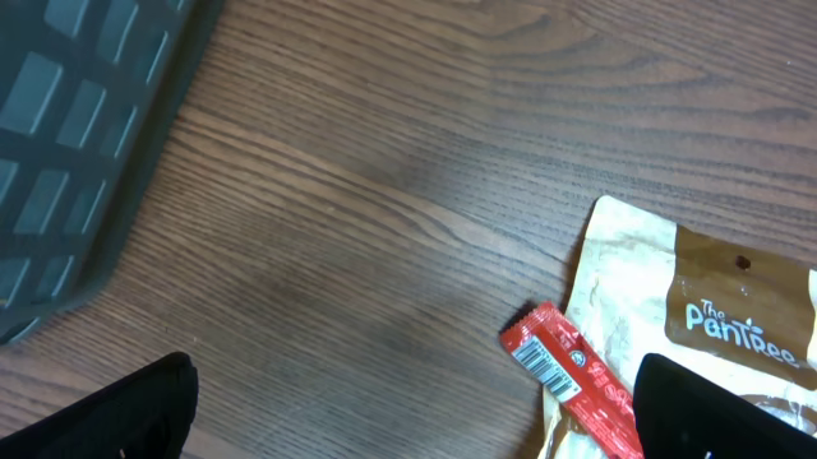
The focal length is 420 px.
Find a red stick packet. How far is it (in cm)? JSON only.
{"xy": [543, 342], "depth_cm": 20.6}
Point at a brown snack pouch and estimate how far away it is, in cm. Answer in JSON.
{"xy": [702, 300], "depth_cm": 20.0}
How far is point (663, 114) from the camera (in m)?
0.224
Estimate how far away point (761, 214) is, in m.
0.219
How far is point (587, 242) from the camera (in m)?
0.215
